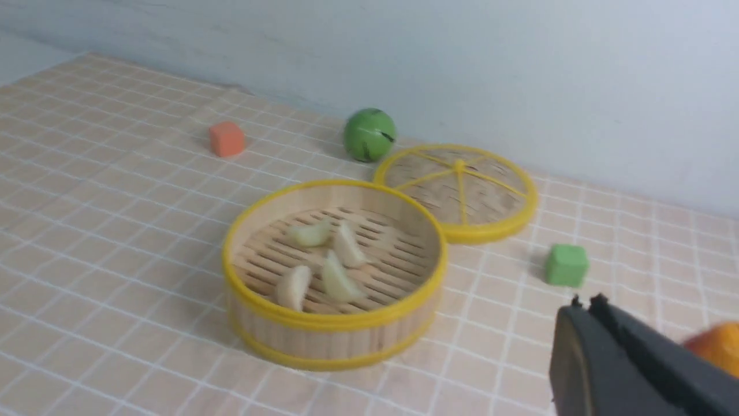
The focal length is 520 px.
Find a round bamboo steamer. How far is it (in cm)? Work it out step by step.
Pixel: (332, 337)
Edge pixels: (227, 285), (446, 264)
Size in the image = sqrt((446 - 227)^2 + (285 - 264)^2) = 220 px
Physical size: about 20.3 cm
Distance from the camera = focal length * physical size / size in the image = 520 * 20.3 / 220 = 48.0 cm
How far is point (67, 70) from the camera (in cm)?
98.0
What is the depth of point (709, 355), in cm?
41.4
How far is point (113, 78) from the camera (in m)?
0.962
